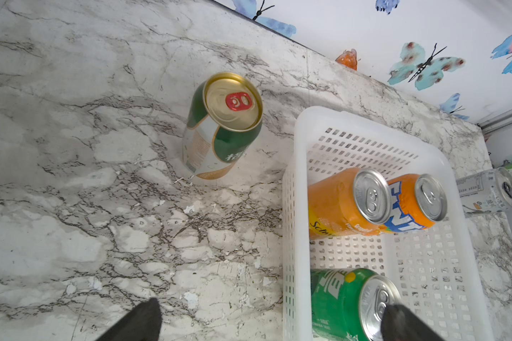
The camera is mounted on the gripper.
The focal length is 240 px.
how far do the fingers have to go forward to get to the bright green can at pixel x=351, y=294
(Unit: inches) Estimated 3.1 in.
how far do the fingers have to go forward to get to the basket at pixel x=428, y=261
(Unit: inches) Estimated 7.3 in.
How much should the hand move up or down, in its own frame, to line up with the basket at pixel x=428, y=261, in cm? Go 15.8 cm down.
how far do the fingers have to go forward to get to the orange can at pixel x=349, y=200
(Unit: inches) Estimated 5.2 in.
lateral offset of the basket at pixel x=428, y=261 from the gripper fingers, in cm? Something like 21.8 cm right.
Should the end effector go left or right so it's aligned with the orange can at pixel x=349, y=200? Right.
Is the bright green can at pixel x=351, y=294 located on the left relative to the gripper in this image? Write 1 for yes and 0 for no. 0
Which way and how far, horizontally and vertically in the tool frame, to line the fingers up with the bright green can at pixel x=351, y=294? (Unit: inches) You'd move 2.7 in right and 3.4 in down.
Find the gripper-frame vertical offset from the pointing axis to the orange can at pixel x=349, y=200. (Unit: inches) Move 1.2 in down.
